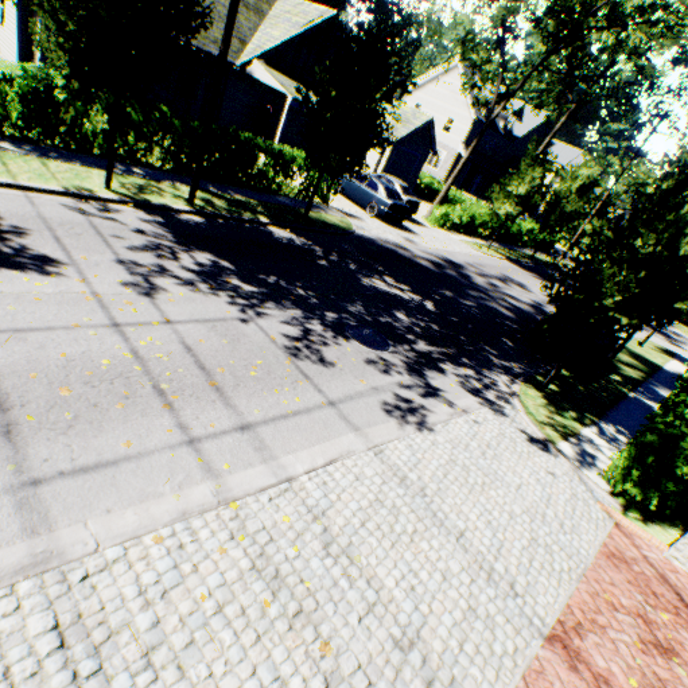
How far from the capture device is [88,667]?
3.04m

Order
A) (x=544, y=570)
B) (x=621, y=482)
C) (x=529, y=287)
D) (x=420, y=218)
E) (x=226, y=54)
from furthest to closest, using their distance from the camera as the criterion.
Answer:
(x=420, y=218), (x=529, y=287), (x=226, y=54), (x=621, y=482), (x=544, y=570)

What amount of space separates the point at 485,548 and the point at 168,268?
7.97 meters

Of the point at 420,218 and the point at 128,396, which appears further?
the point at 420,218

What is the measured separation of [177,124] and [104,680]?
1503 cm

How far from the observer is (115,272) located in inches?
320

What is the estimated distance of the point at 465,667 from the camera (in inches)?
173

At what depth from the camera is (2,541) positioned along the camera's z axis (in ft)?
11.5

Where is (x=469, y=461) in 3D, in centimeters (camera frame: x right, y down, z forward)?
(221, 211, 766)

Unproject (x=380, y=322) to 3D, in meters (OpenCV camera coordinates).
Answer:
(0.92, -0.53, 11.50)

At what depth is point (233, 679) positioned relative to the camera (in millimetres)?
3367

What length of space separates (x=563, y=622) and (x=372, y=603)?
2830 mm

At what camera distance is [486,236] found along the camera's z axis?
33942 mm

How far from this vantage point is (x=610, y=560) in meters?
6.98

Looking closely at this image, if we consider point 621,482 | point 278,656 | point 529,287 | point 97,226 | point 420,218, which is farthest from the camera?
point 420,218

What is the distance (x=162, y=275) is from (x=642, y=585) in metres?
10.1

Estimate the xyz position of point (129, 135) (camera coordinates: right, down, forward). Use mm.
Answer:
(-6966, -6700, 14146)

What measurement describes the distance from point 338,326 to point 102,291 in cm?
498

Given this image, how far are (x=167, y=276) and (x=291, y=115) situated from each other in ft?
77.0

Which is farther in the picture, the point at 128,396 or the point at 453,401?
the point at 453,401

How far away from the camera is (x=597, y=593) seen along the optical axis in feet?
20.3

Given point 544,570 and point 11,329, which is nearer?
point 11,329

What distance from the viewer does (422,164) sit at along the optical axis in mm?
39868
